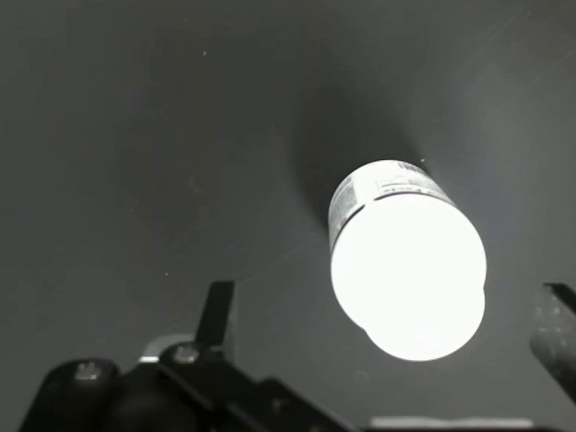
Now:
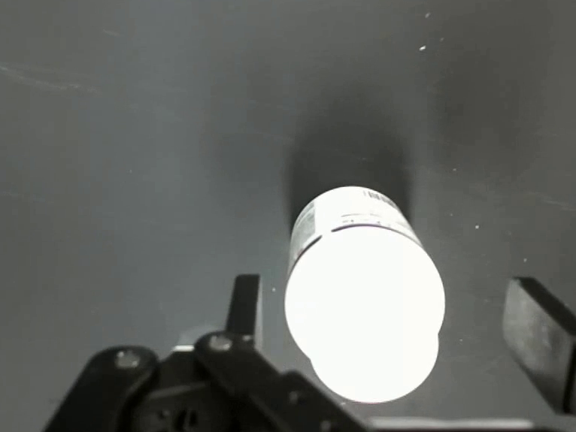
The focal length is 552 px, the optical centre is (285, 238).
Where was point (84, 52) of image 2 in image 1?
out of view
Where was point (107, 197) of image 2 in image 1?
out of view
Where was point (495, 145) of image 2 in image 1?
out of view
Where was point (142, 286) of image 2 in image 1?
out of view
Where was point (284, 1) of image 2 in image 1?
out of view
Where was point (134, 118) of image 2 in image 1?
out of view
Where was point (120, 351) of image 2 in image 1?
on the gripper
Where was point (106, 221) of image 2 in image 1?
out of view
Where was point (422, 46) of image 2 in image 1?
out of view
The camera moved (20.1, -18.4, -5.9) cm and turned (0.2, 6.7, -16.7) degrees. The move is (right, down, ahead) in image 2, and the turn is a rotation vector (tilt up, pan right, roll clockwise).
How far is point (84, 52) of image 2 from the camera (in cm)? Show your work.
Same point in image 1: out of view, so can't triangulate
Depth ~ 24.1 cm
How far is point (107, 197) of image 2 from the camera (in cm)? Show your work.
Same point in image 1: out of view, so can't triangulate
Depth ~ 26.2 cm
